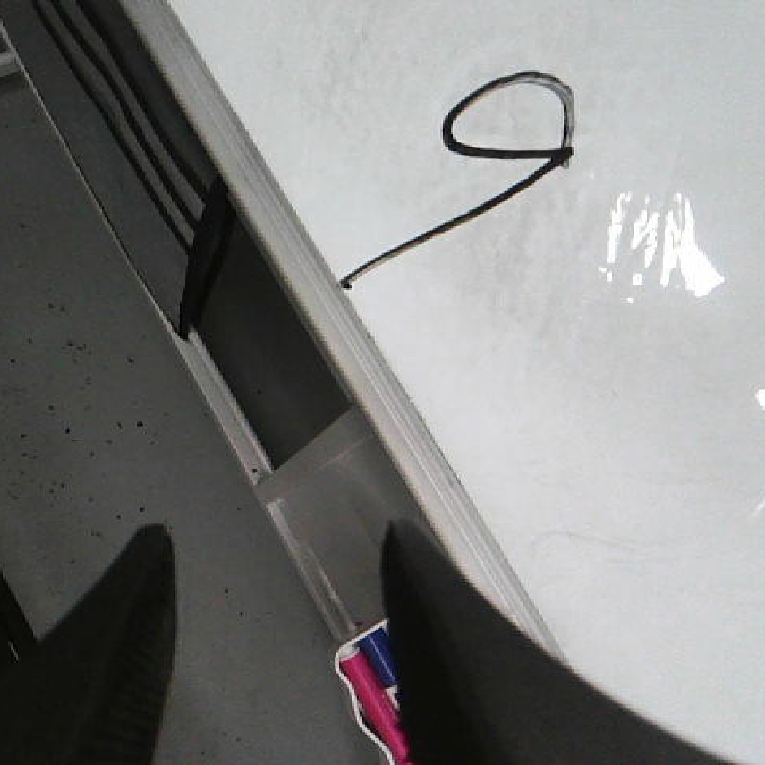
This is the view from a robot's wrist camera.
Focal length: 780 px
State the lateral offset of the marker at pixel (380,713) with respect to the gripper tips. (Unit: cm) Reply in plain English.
It comes to 5.7 cm right.

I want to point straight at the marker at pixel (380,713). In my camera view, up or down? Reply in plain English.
Down.

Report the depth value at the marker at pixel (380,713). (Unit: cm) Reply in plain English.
Somewhere near 43.5 cm.

